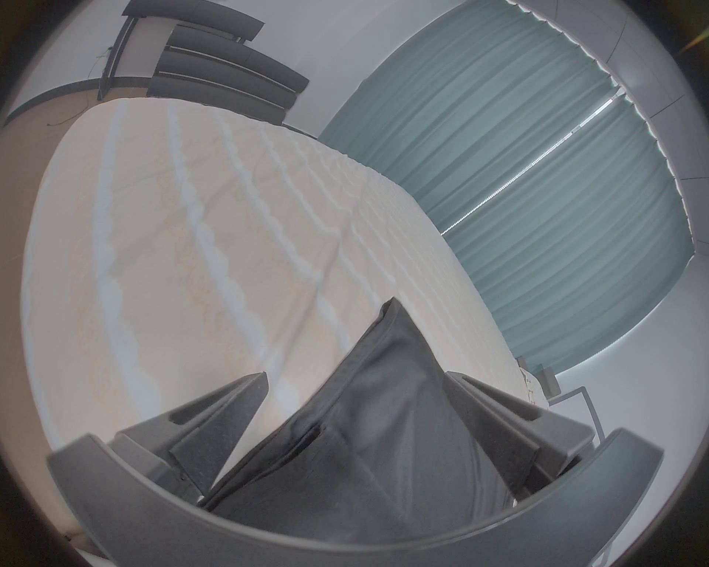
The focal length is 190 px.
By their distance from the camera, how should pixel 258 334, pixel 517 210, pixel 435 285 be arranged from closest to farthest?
pixel 258 334 < pixel 435 285 < pixel 517 210

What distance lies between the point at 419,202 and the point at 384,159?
530 mm

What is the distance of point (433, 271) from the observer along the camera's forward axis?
512 mm

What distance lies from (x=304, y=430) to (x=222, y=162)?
28.0cm

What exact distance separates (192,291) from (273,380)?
0.080m

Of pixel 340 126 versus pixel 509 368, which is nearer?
pixel 509 368

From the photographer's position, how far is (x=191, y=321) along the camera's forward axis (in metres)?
0.095

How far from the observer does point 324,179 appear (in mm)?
339

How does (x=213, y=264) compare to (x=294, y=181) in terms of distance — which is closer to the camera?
(x=213, y=264)

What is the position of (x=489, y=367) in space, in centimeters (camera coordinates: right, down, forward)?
(40.6, 25.1, 47.3)

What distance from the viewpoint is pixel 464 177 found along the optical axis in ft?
4.141

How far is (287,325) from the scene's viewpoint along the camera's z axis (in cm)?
14.1

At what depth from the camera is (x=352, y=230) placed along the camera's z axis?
302mm

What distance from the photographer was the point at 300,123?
5.071 feet

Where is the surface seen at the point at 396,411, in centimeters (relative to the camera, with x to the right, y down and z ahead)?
(4.2, 12.4, 16.2)

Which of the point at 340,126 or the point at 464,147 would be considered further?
the point at 340,126

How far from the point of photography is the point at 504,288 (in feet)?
4.284

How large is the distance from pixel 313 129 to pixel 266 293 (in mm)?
2282

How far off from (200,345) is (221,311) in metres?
0.027

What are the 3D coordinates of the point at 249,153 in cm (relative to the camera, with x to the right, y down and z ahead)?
(-14.8, -18.6, 21.8)

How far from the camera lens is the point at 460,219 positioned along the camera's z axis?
53.86 inches

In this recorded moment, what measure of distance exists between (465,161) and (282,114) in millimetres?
1650

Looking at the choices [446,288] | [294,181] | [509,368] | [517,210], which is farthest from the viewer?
[517,210]
